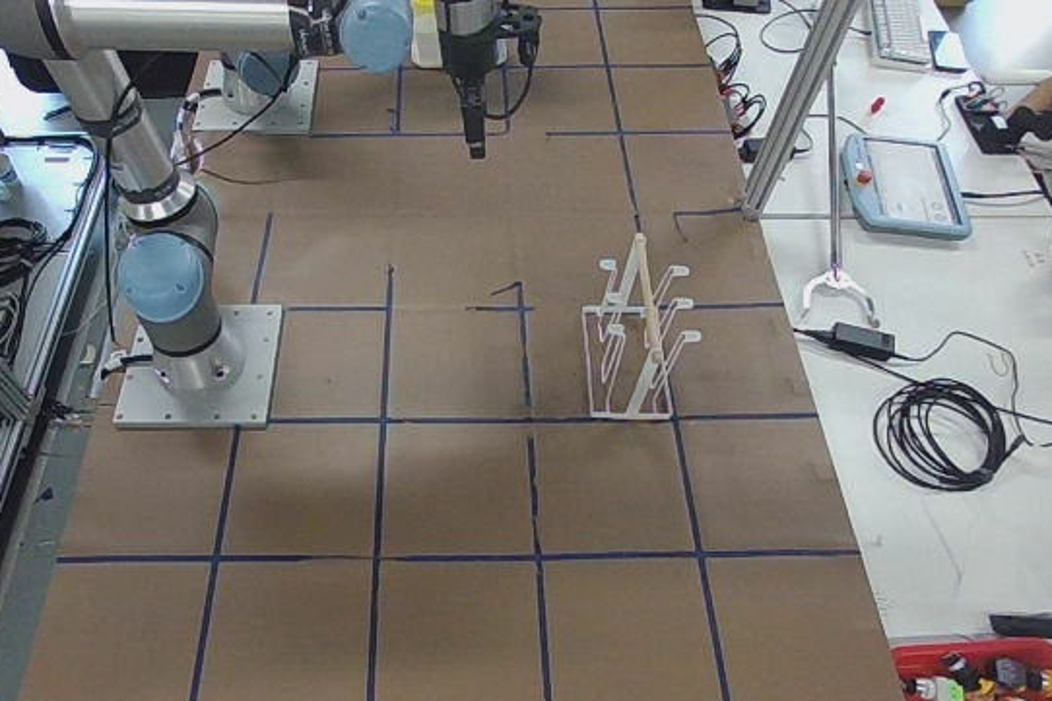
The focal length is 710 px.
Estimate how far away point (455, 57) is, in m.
0.907
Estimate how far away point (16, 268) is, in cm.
221.8
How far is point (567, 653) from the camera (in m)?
0.993
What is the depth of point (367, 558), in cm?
106.2
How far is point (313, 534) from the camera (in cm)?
108.3
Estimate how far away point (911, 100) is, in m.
1.704
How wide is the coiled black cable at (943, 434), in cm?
20.9
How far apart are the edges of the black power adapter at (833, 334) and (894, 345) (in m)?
0.114
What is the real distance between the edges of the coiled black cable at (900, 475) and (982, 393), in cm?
23.2
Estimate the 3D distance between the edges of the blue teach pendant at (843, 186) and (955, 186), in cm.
23.2
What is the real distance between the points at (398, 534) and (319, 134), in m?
0.955
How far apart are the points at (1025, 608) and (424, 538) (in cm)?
92.2
